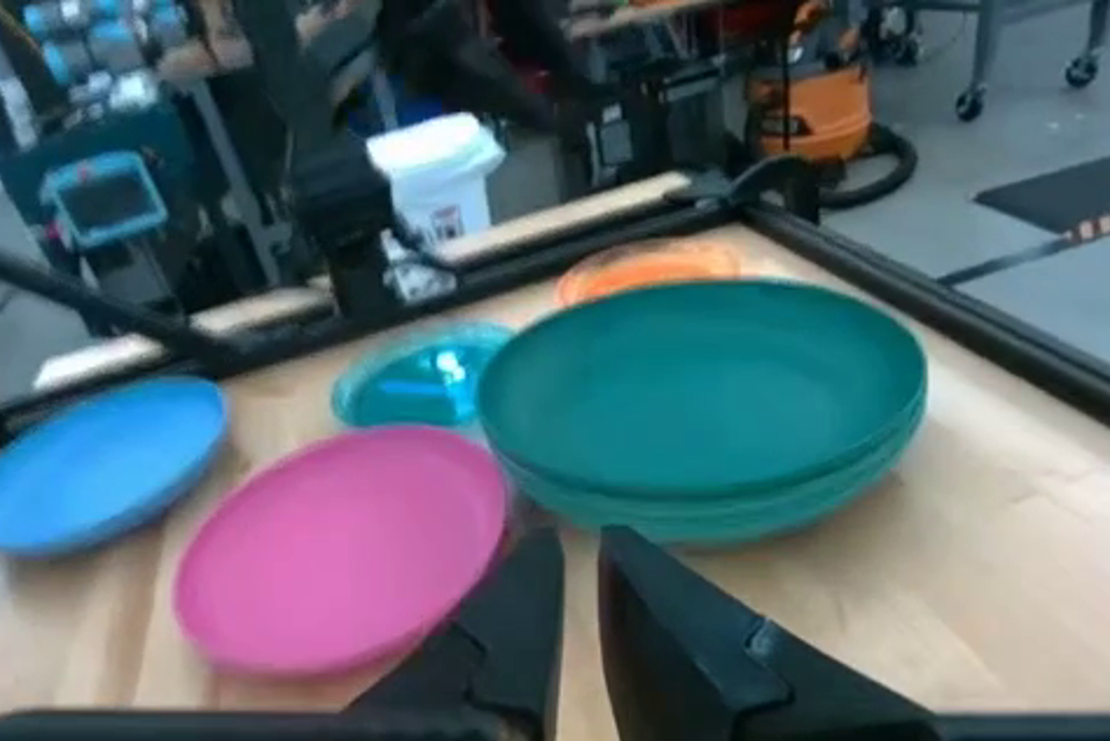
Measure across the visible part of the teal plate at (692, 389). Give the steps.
Physical size ≈ 24.6 cm
Edge pixels: (477, 405), (923, 375)
Size in the image = √((923 - 477)² + (405 - 375)²) = 447 px
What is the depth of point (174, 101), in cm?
236.9
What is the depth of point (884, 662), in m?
0.324
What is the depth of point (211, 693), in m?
0.383
